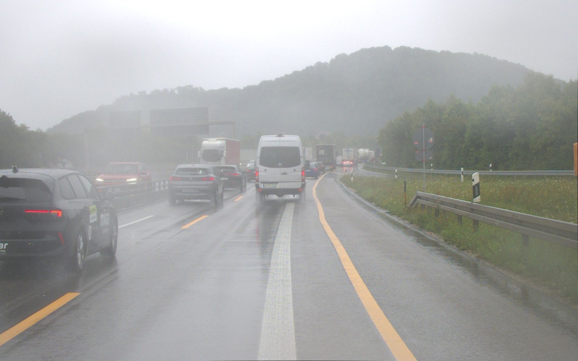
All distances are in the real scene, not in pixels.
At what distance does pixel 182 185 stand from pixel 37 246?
81.3ft

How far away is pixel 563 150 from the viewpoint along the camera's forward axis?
256 ft

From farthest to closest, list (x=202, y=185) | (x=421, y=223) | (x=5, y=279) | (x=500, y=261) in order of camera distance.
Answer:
(x=202, y=185) → (x=421, y=223) → (x=500, y=261) → (x=5, y=279)

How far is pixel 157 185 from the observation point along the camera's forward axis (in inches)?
1548

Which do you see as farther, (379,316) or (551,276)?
(551,276)

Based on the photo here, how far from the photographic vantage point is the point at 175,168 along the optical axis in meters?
37.3

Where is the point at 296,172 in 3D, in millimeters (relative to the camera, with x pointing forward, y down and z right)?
(39308, -177, 364)

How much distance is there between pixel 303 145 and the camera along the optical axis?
39398mm

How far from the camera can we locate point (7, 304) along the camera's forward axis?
1272cm

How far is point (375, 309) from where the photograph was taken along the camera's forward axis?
1089 centimetres

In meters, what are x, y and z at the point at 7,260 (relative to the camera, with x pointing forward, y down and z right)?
(12.77, 1.03, -3.46)

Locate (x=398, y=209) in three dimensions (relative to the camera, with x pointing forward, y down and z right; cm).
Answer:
(3171, 101, 343)

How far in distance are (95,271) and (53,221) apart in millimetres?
815

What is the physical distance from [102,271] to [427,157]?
75.6ft

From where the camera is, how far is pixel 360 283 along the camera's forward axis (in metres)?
13.2

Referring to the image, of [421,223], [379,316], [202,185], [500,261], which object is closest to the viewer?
[379,316]

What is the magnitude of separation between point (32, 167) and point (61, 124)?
651 mm

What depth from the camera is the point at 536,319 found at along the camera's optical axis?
10.1m

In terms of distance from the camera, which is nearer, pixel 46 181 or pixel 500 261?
pixel 46 181

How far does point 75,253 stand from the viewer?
42.4 ft

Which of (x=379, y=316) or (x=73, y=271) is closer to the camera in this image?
(x=379, y=316)

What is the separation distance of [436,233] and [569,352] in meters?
14.5

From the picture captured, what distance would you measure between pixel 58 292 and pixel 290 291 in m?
2.82
